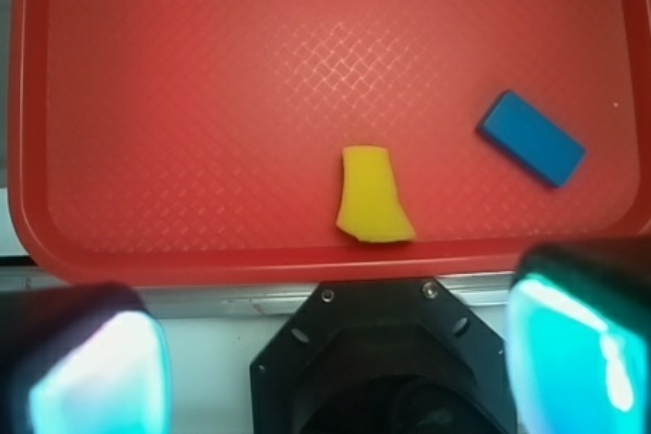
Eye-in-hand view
**Okay, and how long is the block, in meters?**
About 0.068 metres

**Judging by the image, how wide do you think the block is, in meters?**
About 0.034 metres

